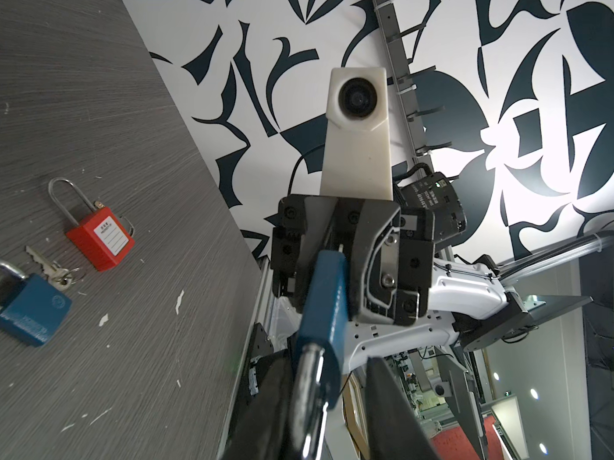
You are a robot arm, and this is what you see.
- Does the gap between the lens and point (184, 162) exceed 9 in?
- Yep
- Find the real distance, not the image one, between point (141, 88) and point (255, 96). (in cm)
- Approx. 22.1 cm
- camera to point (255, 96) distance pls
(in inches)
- Approx. 24.5 in
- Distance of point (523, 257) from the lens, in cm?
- Approx. 77.3 cm
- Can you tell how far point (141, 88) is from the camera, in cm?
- Approx. 47.2 cm
